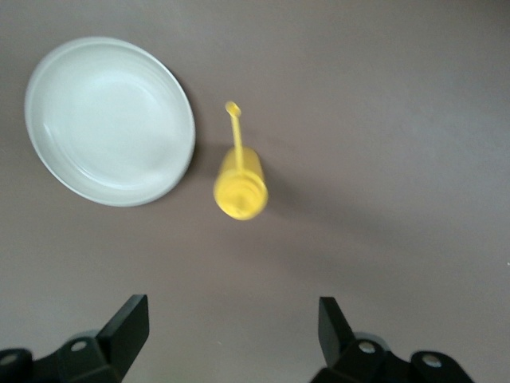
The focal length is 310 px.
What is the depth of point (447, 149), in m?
0.426
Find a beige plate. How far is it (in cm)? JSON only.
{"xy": [110, 120], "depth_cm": 38.9}
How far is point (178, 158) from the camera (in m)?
0.400
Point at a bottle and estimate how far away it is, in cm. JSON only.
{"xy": [241, 179], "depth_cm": 27.7}
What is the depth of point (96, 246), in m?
0.446
